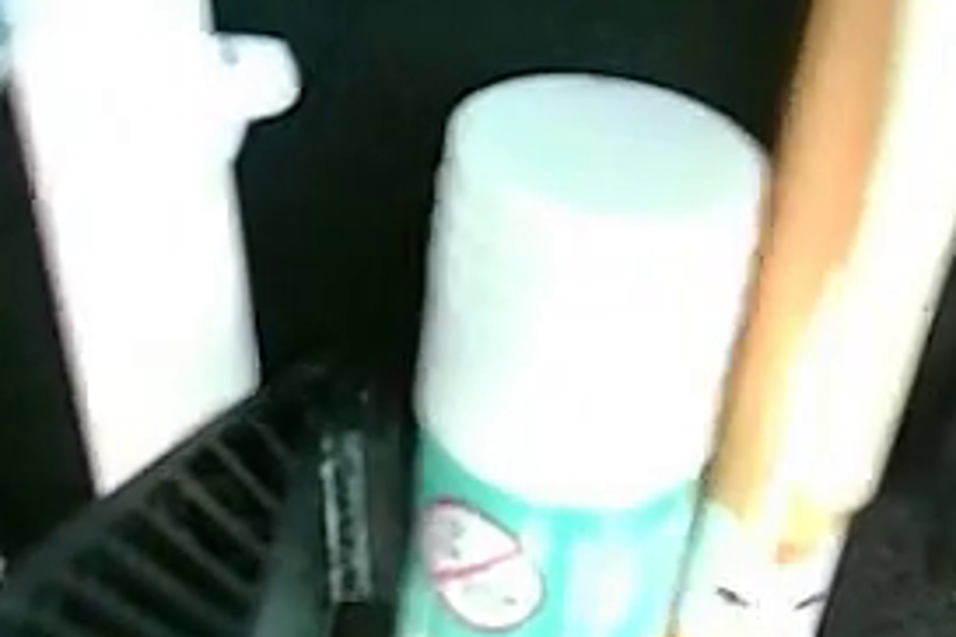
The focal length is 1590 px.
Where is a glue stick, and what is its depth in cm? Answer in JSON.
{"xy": [569, 281], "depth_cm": 11.6}
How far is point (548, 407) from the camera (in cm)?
12.2
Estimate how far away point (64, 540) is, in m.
0.103
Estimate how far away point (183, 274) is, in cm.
13.1
